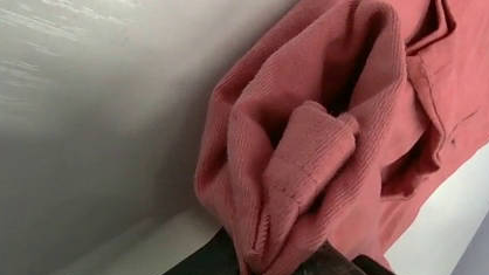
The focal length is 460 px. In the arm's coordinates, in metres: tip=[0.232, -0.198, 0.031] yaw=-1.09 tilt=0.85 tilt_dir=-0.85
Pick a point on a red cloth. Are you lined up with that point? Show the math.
Red cloth: pixel (431, 35)
Going straight down, the gripper lands at: (221, 179)
Error right in the image ≈ 0.090 m
Error up in the image ≈ 0.031 m
Image right, in the arm's axes = (cos(yaw), sin(yaw)) = (cos(-1.09), sin(-1.09)) = (0.462, -0.887)
Image up, in the arm's axes = (-sin(yaw), cos(yaw)) = (0.887, 0.462)
Move = error right × image right + error up × image up = 0.090 × (0.462, -0.887) + 0.031 × (0.887, 0.462) = (0.069, -0.066) m
New position = tip + move = (0.232, -0.198) + (0.069, -0.066) = (0.301, -0.264) m
Distance to move = √(0.069² + (-0.066)²) = 0.095 m
Lined up (within 0.02 m)? 0.095 ≥ 0.02, so no
